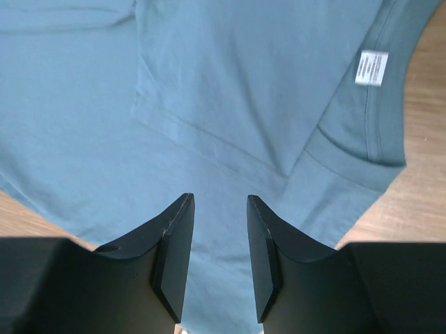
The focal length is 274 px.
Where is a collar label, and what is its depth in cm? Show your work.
Location: (371, 67)
Edge pixels: (367, 85), (375, 51)
Size in the image = sqrt((375 - 367)^2 + (85 - 51)^2) = 35 px
Physical size: about 2.8 cm
Depth = focal length * physical size / size in the image = 274 * 2.8 / 35 = 21.9 cm
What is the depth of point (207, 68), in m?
0.28
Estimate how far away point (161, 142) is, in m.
0.31
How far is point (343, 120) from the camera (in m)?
0.24
